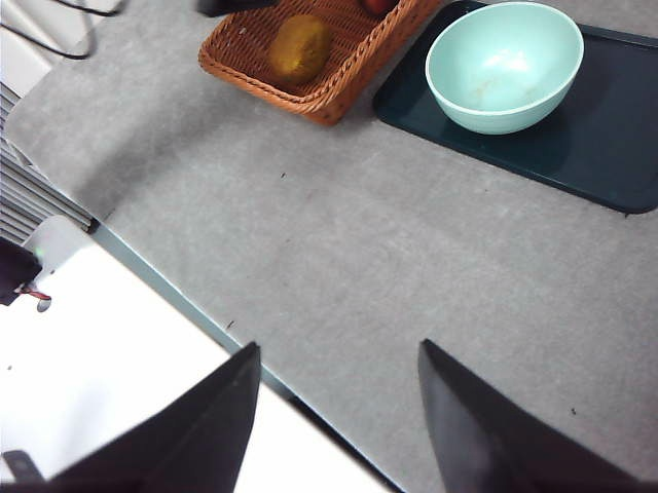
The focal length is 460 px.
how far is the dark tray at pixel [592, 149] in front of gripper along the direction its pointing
~27.0 centimeters
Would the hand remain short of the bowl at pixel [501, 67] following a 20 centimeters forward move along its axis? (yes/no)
yes
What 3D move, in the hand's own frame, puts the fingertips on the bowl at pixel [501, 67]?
14.9 centimeters to the right / 7.0 centimeters up / 35.0 centimeters forward
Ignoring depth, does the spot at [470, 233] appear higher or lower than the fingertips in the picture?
higher
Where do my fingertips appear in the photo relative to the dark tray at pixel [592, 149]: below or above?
below
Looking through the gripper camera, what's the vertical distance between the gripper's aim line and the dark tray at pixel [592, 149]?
0.9 centimeters up
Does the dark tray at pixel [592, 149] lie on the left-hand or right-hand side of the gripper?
right
